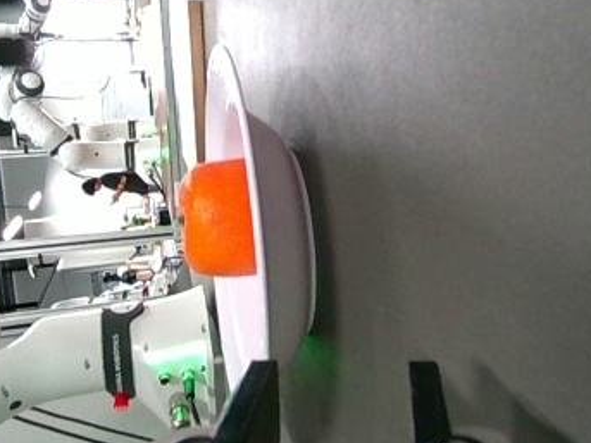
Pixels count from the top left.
[request] What's the camera depth reading for the plate at (273, 209)?
[reply] 293 millimeters
[request] Say the depth of the orange at (221, 219).
[reply] 337 millimeters
[request] How far is point (400, 18) from where the picture was taken?
[reply] 196 millimeters
[request] Which is closer to the camera if you compare point (278, 26) and point (347, 2)?
[reply] point (347, 2)
[request] Roughly how far is the plate at (273, 209) from the orange at (221, 219) in the actual scene?
[reply] 51 millimeters
